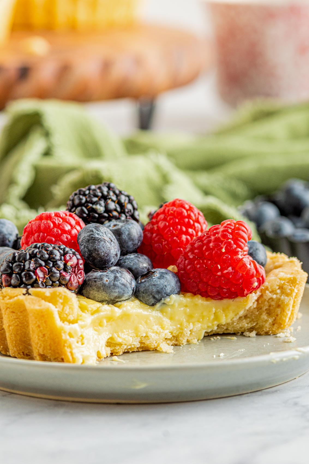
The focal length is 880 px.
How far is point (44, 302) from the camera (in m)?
0.250
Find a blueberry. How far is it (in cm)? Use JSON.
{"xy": [109, 285], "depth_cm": 25.8}
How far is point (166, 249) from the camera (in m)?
0.284
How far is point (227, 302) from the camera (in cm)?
27.4
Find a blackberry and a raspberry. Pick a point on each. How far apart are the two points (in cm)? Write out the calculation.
Blackberry: pixel (102, 204), depth ~ 28.7 cm
Raspberry: pixel (220, 263), depth ~ 26.7 cm
Offset in the image plane ~ 4.1 cm
Depth offset = 28.7 - 26.7 = 2.0 cm
Total distance = sqrt(offset in the image plane**2 + depth offset**2) = sqrt(4.1**2 + 2.0**2) = 4.6 cm
